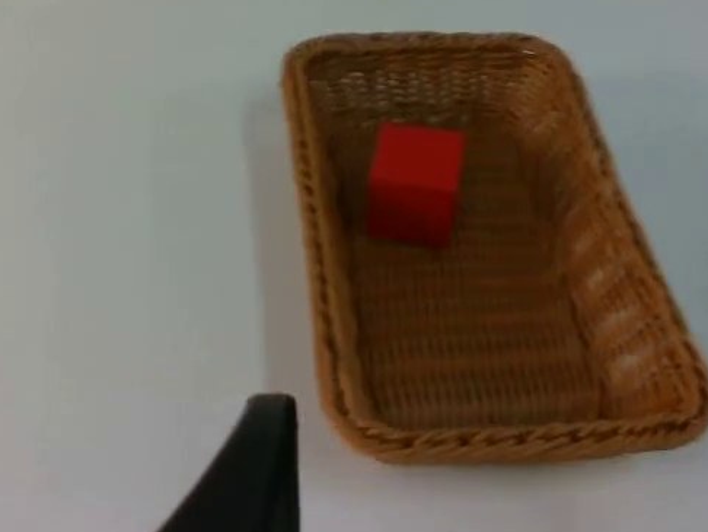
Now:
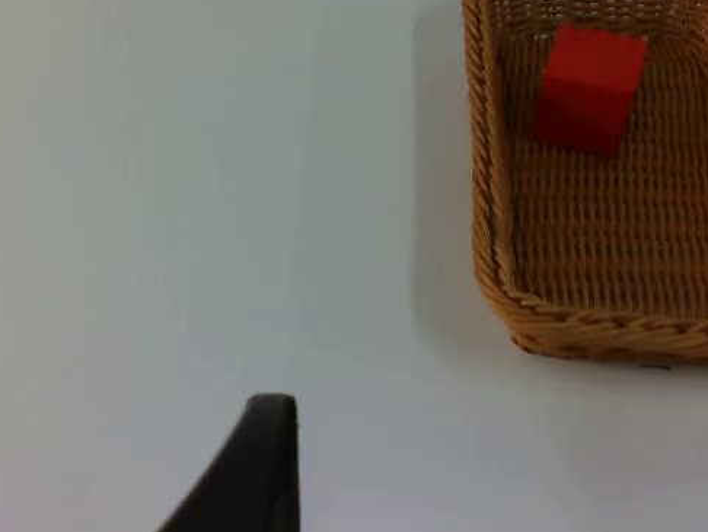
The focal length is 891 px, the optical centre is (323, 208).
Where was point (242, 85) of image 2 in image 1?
[65, 202]
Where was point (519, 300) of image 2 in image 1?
[365, 430]
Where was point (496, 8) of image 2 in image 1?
[319, 102]
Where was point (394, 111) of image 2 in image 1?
[228, 216]
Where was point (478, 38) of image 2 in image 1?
[303, 144]
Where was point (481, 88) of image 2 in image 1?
[310, 197]
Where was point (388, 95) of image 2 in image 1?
[221, 199]
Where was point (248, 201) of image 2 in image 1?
[81, 335]
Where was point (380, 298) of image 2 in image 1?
[230, 427]
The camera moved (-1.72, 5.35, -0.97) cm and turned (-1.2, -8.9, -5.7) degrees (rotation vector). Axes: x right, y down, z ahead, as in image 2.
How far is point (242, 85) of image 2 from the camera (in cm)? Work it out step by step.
In image 1: (65, 202)
Lens distortion: small
With the camera's turn undone = (65, 202) rotated by (1.2, 8.9, 5.7) degrees = (212, 166)
Disparity in y = 166 - 85 = 81 px
Pixels from centre = 166 - 208 = -42 px
Depth = (focal length * move down - pixels from centre * move ahead) / disparity = (891 * 5.35 - (-42) * (-0.97)) / 81 = (4766.85 - 40.74) / 81 = 4726.11 / 81 = 58.3 cm
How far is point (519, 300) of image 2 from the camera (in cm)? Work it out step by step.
In image 1: (365, 430)
Lens distortion: small
With the camera's turn undone = (365, 430) rotated by (1.2, 8.9, 5.7) degrees = (483, 424)
Disparity in y = 424 - 300 = 124 px
Pixels from centre = 424 - 208 = 216 px
Depth = (focal length * move down - pixels from centre * move ahead) / disparity = (891 * 5.35 - 216 * (-0.97)) / 124 = (4766.85 - (-209.52)) / 124 = 4976.37 / 124 = 40.1 cm
